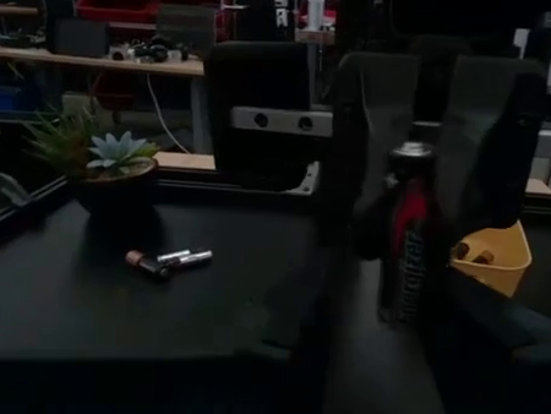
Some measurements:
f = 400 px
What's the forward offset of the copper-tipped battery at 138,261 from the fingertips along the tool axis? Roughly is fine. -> 24 centimetres.
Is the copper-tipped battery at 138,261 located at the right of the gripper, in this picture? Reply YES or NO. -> NO.
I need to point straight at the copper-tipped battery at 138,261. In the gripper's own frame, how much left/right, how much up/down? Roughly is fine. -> 20 centimetres to the left, then 13 centimetres down.
